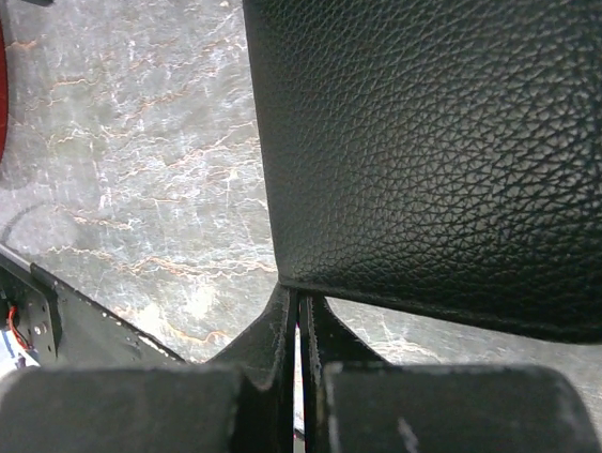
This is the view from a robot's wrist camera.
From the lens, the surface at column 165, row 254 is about 0.248 m away.
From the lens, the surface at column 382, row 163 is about 0.104 m away.
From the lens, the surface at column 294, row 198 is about 0.116 m away.
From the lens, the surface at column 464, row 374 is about 0.034 m away.
